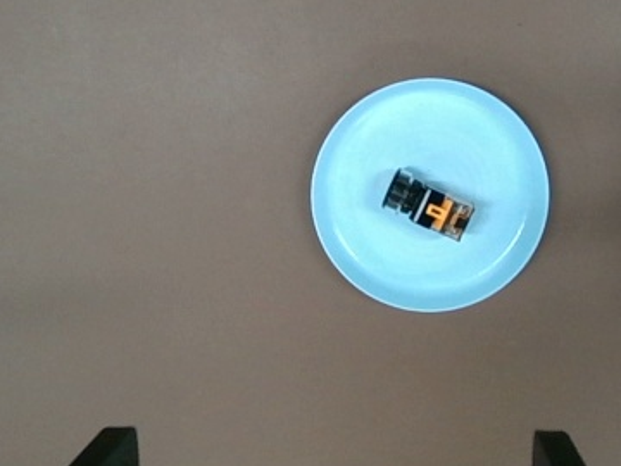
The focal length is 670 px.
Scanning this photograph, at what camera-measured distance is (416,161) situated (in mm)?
524

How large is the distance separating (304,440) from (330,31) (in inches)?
13.85

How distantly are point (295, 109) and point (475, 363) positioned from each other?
259 mm

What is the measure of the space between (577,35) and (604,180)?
0.115 m

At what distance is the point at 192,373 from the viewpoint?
603 mm

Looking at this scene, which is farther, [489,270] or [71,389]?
[71,389]

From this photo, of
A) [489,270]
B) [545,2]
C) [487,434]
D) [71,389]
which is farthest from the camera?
[71,389]

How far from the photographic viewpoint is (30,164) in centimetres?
58.1

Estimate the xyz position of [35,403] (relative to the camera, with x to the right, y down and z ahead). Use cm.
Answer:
(-24.7, 15.3, 63.4)

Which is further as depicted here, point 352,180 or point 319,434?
point 319,434

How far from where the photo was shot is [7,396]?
0.637 m

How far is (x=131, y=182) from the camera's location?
57.0 cm

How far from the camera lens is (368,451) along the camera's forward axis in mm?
595

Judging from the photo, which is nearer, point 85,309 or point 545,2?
point 545,2

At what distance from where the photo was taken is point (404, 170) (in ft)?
1.728

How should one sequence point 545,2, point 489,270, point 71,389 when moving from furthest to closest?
point 71,389
point 489,270
point 545,2

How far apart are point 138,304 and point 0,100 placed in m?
0.202

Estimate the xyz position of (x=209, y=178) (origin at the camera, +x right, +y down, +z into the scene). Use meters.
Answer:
(-0.081, -0.045, 0.559)

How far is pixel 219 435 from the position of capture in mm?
613

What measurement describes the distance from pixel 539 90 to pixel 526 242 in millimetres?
119

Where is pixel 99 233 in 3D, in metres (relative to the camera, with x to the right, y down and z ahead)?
(-0.177, 0.000, 0.586)

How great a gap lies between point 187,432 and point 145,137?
26.5cm

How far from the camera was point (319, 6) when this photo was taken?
51.2 cm
